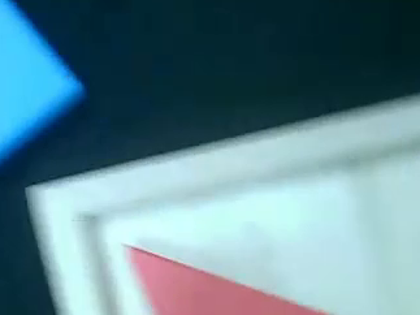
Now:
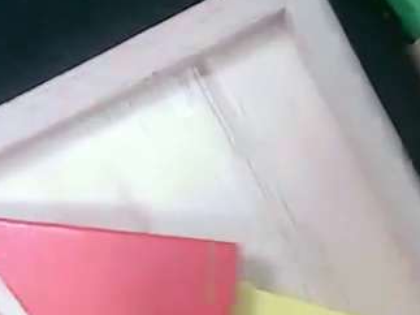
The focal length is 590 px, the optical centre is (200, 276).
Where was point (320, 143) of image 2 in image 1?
out of view
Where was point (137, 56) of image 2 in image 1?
[312, 139]
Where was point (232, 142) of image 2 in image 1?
[372, 233]
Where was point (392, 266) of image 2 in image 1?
out of view
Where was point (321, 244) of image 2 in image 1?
out of view
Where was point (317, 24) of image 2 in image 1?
out of view
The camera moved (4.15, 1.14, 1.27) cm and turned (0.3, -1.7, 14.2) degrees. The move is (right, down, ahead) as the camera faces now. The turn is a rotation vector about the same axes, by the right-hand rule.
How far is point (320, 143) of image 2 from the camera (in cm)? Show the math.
Same point in image 1: out of view, so can't triangulate
Depth by eye ≈ 15.7 cm
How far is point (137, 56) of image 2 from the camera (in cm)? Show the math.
Same point in image 1: (312, 139)
Lens distortion: small
Without the rotation = (312, 139) rotated by (-0.3, 1.7, -14.2) degrees = (293, 116)
Shift in x = 293 - 137 = 156 px
Pixels from centre = 293 - 200 = 93 px
Depth = (focal length * move right - pixels from centre * move ahead) / shift = (590 * 4.15 - 93 * 1.27) / 156 = (2448.5 - 118.11) / 156 = 2330.39 / 156 = 14.9 cm
